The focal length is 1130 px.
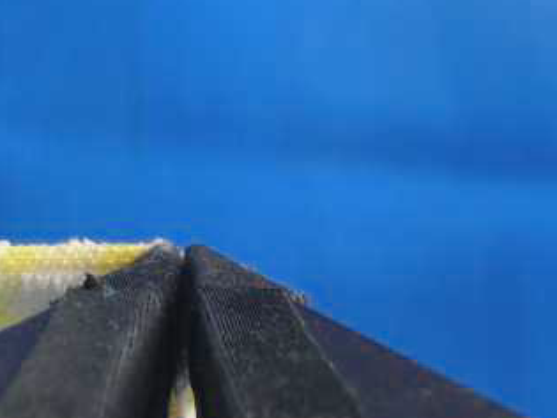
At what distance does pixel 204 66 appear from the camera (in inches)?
12.84

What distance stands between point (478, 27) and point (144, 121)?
11.9 cm

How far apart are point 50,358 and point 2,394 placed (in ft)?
0.036

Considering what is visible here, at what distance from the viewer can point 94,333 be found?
0.348ft

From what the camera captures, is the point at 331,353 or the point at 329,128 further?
the point at 329,128

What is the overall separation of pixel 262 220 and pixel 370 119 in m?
0.051

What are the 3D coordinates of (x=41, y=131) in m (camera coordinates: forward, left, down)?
(0.301, 0.064, -0.021)

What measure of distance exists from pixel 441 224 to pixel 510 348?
0.131 ft

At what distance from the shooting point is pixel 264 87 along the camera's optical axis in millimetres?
329

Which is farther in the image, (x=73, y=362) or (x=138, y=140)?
(x=138, y=140)

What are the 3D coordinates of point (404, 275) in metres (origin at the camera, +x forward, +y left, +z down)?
(0.317, -0.035, 0.018)

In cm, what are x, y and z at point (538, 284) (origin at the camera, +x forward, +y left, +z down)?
(33.1, -7.4, 2.2)

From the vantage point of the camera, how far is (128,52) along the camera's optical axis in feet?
1.049

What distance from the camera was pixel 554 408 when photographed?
0.315 metres

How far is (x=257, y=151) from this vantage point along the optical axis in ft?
1.048

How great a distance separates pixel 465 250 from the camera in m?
0.328

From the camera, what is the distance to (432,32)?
0.359m

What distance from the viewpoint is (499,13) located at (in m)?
0.372

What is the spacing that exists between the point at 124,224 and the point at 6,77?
0.054 metres

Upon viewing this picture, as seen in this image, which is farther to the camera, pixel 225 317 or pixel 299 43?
pixel 299 43
